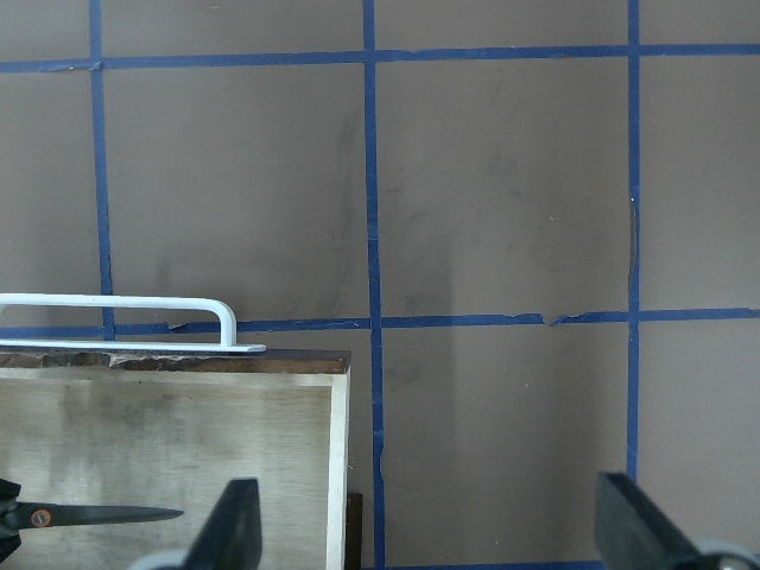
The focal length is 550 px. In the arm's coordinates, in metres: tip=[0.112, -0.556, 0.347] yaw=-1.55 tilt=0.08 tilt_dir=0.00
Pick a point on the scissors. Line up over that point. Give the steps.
Scissors: at (17, 515)
Going straight down, the gripper lands at: (396, 343)
Error right in the image ≈ -0.226 m
Error up in the image ≈ -0.072 m
Image right, in the arm's axes = (cos(yaw), sin(yaw)) = (cos(-1.55), sin(-1.55)) = (0.021, -1.000)
Image up, in the arm's axes = (-sin(yaw), cos(yaw)) = (1.000, 0.021)
Move = error right × image right + error up × image up = -0.226 × (0.021, -1.000) + (-0.072) × (1.000, 0.021) = (-0.077, 0.224) m
New position = tip + move = (0.112, -0.556) + (-0.077, 0.224) = (0.035, -0.332) m
Distance to move = √((-0.077)² + 0.224²) = 0.237 m
Lined up before moving (within 0.02 m)? 0.237 ≥ 0.02, so no
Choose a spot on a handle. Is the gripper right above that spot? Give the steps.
Handle: at (38, 299)
Going straight down, the gripper lands at: (396, 343)
Error right in the image ≈ -0.232 m
Error up in the image ≈ 0.052 m
Image right, in the arm's axes = (cos(yaw), sin(yaw)) = (cos(-1.55), sin(-1.55)) = (0.021, -1.000)
Image up, in the arm's axes = (-sin(yaw), cos(yaw)) = (1.000, 0.021)
Move = error right × image right + error up × image up = -0.232 × (0.021, -1.000) + 0.052 × (1.000, 0.021) = (0.047, 0.233) m
New position = tip + move = (0.112, -0.556) + (0.047, 0.233) = (0.159, -0.323) m
Distance to move = √(0.047² + 0.233²) = 0.238 m
Lined up (within 0.02 m)? 0.238 ≥ 0.02, so no
